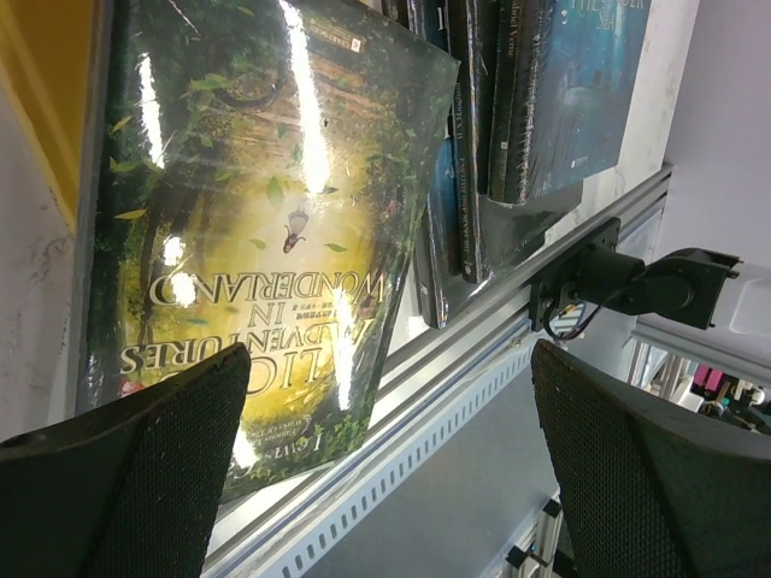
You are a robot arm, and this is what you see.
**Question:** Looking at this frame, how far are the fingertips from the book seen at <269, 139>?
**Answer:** 8.5 cm

